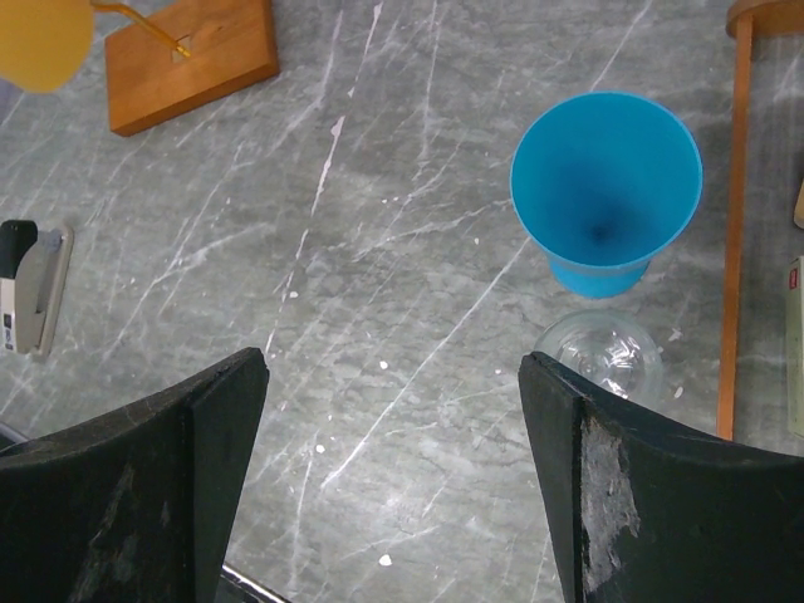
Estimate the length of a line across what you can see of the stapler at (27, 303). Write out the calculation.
Real size ~ 14.1 cm
Edge pixels: (21, 353), (37, 227)
Size in the image = sqrt((37 - 21)**2 + (353 - 227)**2) = 127 px
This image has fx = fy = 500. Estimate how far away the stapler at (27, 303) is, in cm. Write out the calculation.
Depth = focal length * real size / size in the image = 500 * 14.1 / 127 = 55.5 cm
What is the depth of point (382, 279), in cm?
43.4
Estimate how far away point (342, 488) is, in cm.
42.3
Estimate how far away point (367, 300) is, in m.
0.437
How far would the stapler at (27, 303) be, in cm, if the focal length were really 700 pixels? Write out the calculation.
Depth = focal length * real size / size in the image = 700 * 14.1 / 127 = 77.7 cm
